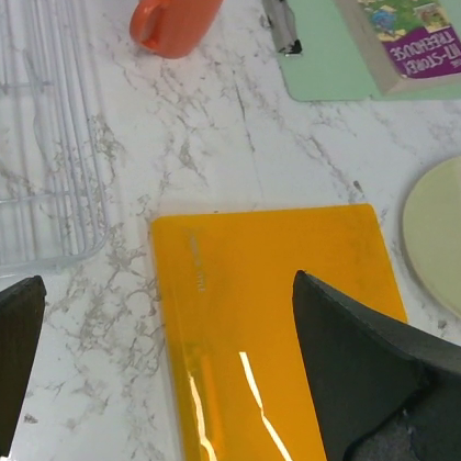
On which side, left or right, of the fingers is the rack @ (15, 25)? Left!
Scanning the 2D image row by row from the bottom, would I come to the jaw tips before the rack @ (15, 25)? Yes.
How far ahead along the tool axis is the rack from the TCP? It's 35.5 centimetres.
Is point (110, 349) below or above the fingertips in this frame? Point (110, 349) appears below the fingertips in the frame.
